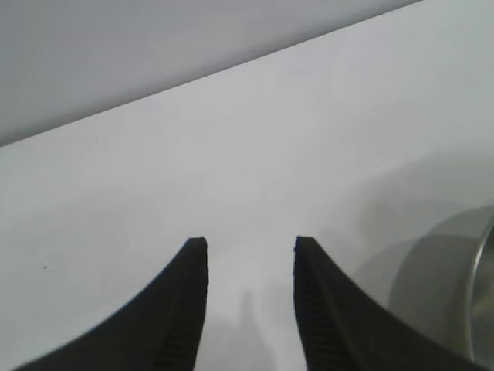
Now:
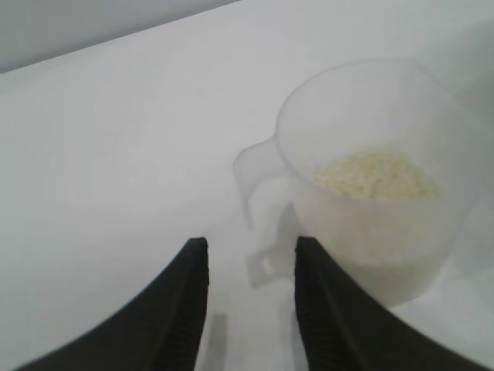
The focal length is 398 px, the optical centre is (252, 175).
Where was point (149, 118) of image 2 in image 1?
[38, 309]
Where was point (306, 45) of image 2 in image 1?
[200, 195]
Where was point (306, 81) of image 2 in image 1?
hidden
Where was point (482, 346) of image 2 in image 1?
out of view
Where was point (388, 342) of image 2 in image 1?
on the gripper
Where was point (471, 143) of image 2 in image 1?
hidden
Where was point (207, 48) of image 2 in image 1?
[94, 188]
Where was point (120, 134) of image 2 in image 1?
[8, 336]
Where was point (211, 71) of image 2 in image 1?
[101, 231]
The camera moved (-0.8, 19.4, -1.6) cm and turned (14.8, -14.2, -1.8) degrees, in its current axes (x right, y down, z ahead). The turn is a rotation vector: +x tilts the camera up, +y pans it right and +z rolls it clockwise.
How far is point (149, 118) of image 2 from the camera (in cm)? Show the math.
In image 1: (38, 309)
Lens distortion: small
Without the rotation = (38, 309) rotated by (-14.8, 14.2, 1.8) degrees = (129, 410)
Shift in y = 410 - 118 = 292 px
Pixels from centre = 410 - 175 = 235 px
Depth = (focal length * move down - pixels from centre * move ahead) / shift = (398 * 19.4 - 235 * (-1.6)) / 292 = (7721.2 - (-376)) / 292 = 8097.2 / 292 = 27.7 cm
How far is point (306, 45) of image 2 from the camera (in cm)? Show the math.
In image 1: (200, 195)
Lens distortion: small
Without the rotation = (200, 195) rotated by (-14.8, 14.2, 1.8) degrees = (297, 302)
Shift in y = 302 - 45 = 257 px
Pixels from centre = 302 - 175 = 127 px
Depth = (focal length * move down - pixels from centre * move ahead) / shift = (398 * 19.4 - 127 * (-1.6)) / 257 = (7721.2 - (-203.2)) / 257 = 7924.4 / 257 = 30.8 cm
